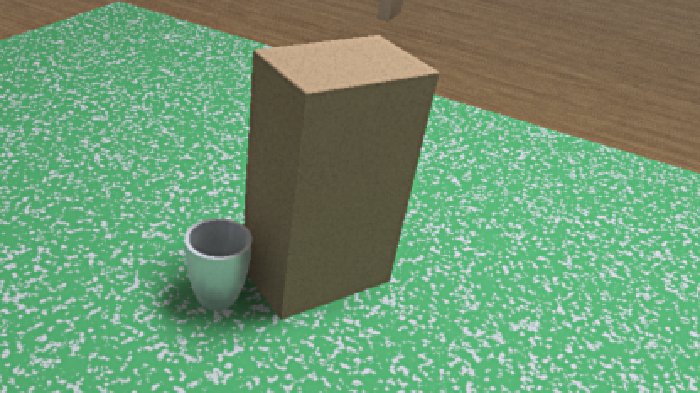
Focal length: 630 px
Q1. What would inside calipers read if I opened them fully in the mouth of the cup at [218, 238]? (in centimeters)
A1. roughly 4.5 cm

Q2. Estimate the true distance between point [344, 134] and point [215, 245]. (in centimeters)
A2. roughly 15.4 cm

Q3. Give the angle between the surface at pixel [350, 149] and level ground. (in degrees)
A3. roughly 90 deg

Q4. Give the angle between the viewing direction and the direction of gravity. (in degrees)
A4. roughly 57 deg

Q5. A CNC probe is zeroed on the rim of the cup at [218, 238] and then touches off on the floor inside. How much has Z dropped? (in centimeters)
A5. roughly 5.7 cm

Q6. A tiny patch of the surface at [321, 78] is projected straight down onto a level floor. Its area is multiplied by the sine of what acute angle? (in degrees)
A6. roughly 90 deg

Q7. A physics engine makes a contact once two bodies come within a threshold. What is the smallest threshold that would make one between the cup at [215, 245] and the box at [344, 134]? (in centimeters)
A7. roughly 0.9 cm

